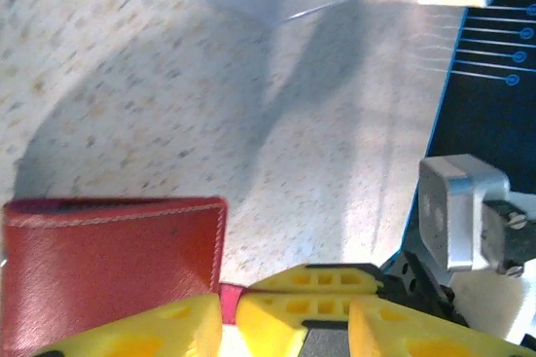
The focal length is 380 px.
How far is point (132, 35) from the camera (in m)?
0.14
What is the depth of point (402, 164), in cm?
52.1
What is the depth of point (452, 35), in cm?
56.3
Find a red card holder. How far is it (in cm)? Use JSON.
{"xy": [91, 263], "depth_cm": 12.4}
